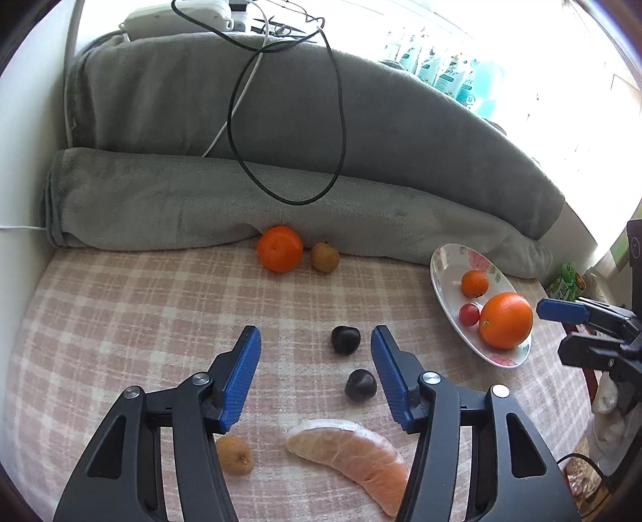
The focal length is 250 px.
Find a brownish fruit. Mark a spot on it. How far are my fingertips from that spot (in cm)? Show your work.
Where the fingertips would meet: at (315, 331), depth ≈ 13.1 cm
Brownish fruit: at (324, 258), depth ≈ 23.2 cm
Forward = object depth − fingertip depth = 23.2 − 13.1 = 10.1 cm
Right of the fingertips ≈ 0.8 cm
Down from the fingertips ≈ -4.3 cm
Total distance = √(forward² + right² + down²) = √(10.1² + 0.8² + (-4.3)²) = 11.0 cm
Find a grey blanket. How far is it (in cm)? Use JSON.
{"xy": [168, 185], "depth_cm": 19.7}
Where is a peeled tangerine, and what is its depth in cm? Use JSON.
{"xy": [357, 452], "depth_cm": 12.3}
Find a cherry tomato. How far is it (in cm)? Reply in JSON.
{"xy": [469, 312], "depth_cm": 23.0}
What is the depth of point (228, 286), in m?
0.205
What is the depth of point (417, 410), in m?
0.065
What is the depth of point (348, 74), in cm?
17.5
